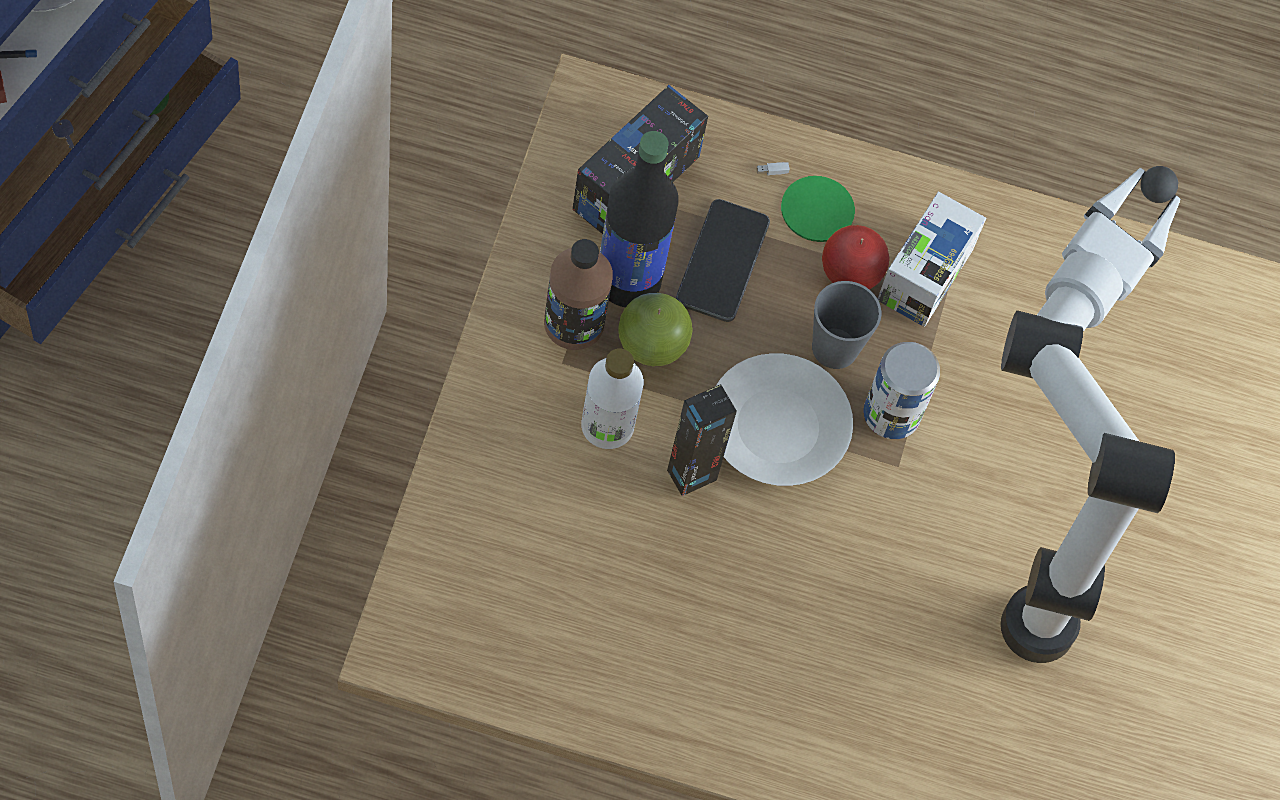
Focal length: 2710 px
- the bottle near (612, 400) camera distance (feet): 9.6
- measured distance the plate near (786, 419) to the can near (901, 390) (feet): 0.5
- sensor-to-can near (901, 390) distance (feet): 9.7
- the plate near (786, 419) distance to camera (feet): 10.0
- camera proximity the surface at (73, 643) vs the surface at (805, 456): surface at (805, 456)
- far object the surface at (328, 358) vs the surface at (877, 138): surface at (877, 138)
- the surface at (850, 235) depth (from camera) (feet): 10.1
